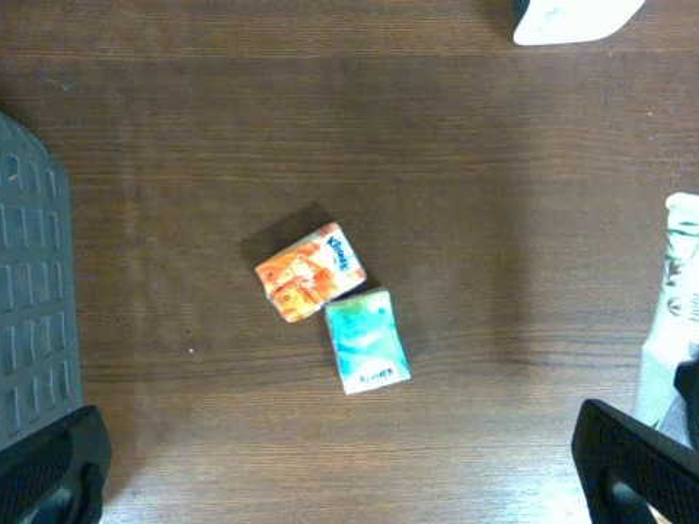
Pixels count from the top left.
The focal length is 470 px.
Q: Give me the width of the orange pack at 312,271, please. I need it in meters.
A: 0.053
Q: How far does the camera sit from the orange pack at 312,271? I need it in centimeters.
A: 37.5
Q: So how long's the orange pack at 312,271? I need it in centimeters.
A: 7.5
